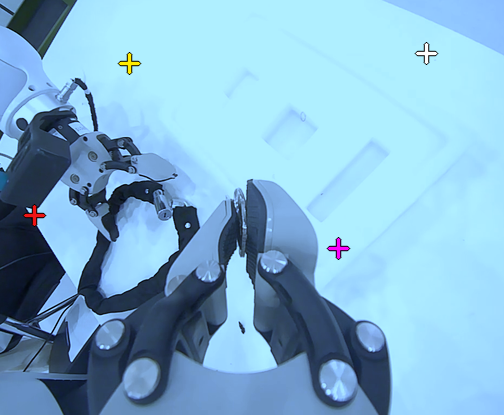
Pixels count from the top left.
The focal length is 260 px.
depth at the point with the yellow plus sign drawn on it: 17.2 in
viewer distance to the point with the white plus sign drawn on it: 10.9 in
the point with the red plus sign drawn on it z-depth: 19.7 in
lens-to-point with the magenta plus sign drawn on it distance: 10.3 in
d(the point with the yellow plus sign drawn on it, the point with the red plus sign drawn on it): 13.9 in
